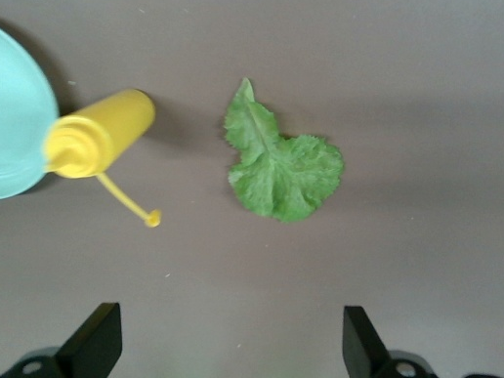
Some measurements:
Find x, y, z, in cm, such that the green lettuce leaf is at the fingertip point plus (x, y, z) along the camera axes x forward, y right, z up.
26.1, 3.8, 5.9

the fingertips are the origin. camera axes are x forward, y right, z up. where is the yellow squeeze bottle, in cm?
9.7, -10.9, 8.5

